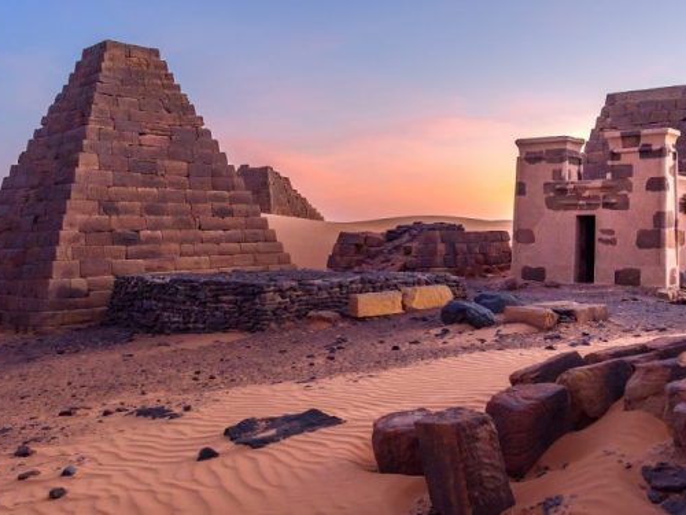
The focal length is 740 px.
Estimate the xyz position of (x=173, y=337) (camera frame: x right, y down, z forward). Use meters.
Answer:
(-2.96, 1.40, 13.15)

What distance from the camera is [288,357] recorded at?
10.9 meters

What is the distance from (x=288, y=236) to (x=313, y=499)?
32.2m

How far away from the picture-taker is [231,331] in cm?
1289

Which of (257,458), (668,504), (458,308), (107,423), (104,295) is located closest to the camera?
(668,504)

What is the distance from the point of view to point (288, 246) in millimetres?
35728

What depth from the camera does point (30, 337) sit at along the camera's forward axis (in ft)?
46.1

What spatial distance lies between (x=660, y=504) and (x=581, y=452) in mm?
1004

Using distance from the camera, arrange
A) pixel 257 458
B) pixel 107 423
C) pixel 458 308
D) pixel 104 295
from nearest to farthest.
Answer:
pixel 257 458 → pixel 107 423 → pixel 458 308 → pixel 104 295

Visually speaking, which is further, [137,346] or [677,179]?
[677,179]

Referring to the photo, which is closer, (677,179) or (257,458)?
(257,458)

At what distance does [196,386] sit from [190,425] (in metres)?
2.05

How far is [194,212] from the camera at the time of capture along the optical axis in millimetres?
16974

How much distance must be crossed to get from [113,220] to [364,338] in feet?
21.9

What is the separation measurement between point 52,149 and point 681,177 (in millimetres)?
14637

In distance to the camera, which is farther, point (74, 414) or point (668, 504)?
point (74, 414)

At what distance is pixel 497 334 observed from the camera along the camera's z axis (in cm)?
1147

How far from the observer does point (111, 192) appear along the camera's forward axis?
1592 cm

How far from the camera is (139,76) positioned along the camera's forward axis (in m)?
17.5

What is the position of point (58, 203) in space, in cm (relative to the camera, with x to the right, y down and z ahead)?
(-577, -109, 1539)

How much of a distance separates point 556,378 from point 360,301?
25.4ft

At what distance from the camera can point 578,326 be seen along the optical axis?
1172 cm

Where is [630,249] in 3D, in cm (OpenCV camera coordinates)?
(668, -19, 1678)
